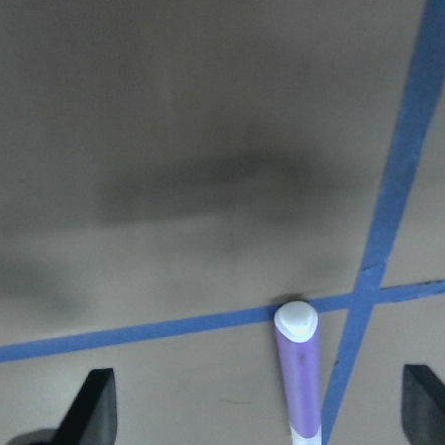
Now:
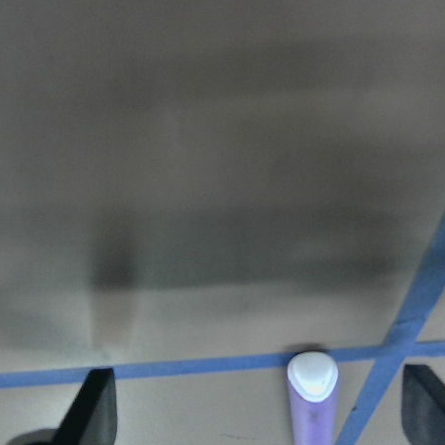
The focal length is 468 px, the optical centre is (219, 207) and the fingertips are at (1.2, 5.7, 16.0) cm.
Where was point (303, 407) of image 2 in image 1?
[291, 350]
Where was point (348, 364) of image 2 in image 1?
[326, 315]
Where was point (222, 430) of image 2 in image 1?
[220, 395]
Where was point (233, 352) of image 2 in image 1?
[226, 308]
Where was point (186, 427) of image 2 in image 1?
[187, 394]
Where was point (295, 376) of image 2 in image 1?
[281, 323]
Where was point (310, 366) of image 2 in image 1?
[294, 313]
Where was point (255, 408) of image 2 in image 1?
[248, 366]
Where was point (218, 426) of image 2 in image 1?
[215, 389]
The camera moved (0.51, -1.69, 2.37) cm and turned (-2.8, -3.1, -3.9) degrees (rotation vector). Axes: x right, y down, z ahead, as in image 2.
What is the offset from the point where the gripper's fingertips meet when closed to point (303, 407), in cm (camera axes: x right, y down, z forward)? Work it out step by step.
In image 1: (291, 350)
Lens distortion: small
Corrected for the turn = (291, 350) rotated by (2.8, 3.1, 3.9) degrees = (307, 332)
Shift in y = 332 - 407 = -75 px
Pixels from centre = 332 - 207 = 125 px
Depth = (focal length * move down - pixels from centre * move ahead) / shift = (468 * (-1.69) - 125 * 2.37) / (-75) = (-790.92 - 296.25) / (-75) = -1087.17 / (-75) = 14.5 cm
Right of the camera = (x - centre x) * depth / focal length = (303 - 219) * 14.5 / 468 = 2.6 cm
Down from the camera = (y - centre y) * depth / focal length = (407 - 207) * 14.5 / 468 = 6.2 cm
From the fingertips = (right, down, depth) - fingertips = (2.6, 6.2, 14.5) - (1.2, 5.7, 16.0) = (1.4, 0.5, -1.5) cm
Between the fingers? yes
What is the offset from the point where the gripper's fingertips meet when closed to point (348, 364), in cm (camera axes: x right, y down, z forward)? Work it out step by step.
In image 1: (326, 315)
Lens distortion: small
Corrected for the turn = (326, 315) rotated by (2.8, 3.1, 3.9) degrees = (345, 300)
Shift in y = 300 - 364 = -64 px
Pixels from centre = 300 - 207 = 93 px
Depth = (focal length * move down - pixels from centre * move ahead) / shift = (468 * (-1.69) - 93 * 2.37) / (-64) = (-790.92 - 220.41) / (-64) = -1011.33 / (-64) = 15.8 cm
Right of the camera = (x - centre x) * depth / focal length = (348 - 219) * 15.8 / 468 = 4.4 cm
Down from the camera = (y - centre y) * depth / focal length = (364 - 207) * 15.8 / 468 = 5.3 cm
From the fingertips = (right, down, depth) - fingertips = (4.4, 5.3, 15.8) - (1.2, 5.7, 16.0) = (3.2, -0.4, -0.2) cm
Between the fingers? maybe
